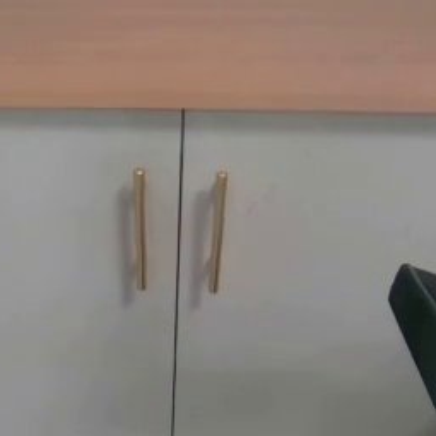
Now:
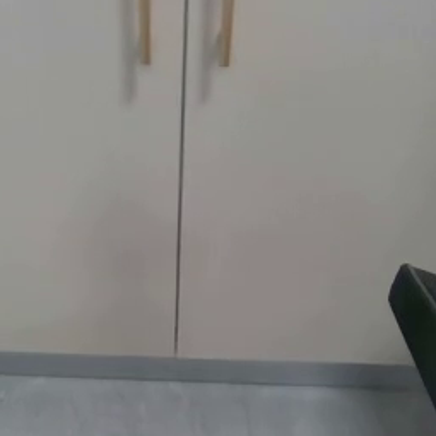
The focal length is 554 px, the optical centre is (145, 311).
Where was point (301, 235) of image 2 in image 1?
[286, 403]
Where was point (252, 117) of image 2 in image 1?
[239, 320]
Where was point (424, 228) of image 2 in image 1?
[399, 400]
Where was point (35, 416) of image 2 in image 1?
out of view
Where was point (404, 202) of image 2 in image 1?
[380, 382]
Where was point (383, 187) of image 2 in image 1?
[361, 371]
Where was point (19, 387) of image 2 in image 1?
out of view
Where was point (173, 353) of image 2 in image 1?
out of view
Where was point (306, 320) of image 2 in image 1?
out of view
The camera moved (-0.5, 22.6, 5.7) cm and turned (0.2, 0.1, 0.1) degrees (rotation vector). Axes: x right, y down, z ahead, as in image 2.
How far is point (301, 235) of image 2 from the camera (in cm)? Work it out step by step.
In image 1: (286, 403)
Lens distortion: small
With the camera's turn undone = (286, 403) rotated by (-0.2, -0.1, -0.1) degrees = (285, 405)
Parallax in y = 405 - 235 = 170 px
Pixels from centre = 405 - 311 = 94 px
Depth = (focal length * move down - pixels from centre * move ahead) / parallax = (554 * 22.6 - 94 * 5.7) / 170 = (12520.4 - 535.8) / 170 = 11984.6 / 170 = 70.5 cm
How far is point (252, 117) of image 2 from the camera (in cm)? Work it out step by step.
In image 1: (239, 320)
Lens distortion: small
With the camera's turn undone = (239, 320) rotated by (-0.2, -0.1, -0.1) degrees = (238, 322)
Parallax in y = 322 - 117 = 205 px
Pixels from centre = 322 - 311 = 11 px
Depth = (focal length * move down - pixels from centre * move ahead) / parallax = (554 * 22.6 - 11 * 5.7) / 205 = (12520.4 - 62.7) / 205 = 12457.7 / 205 = 60.8 cm
